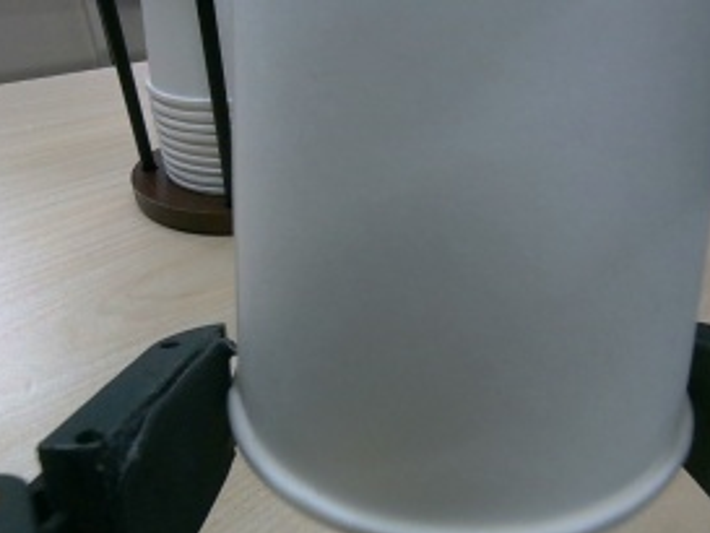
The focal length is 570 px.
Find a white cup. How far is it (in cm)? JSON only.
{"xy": [477, 139], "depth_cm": 5.3}
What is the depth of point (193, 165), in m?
0.26
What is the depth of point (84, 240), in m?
0.25
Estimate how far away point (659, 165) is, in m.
0.06
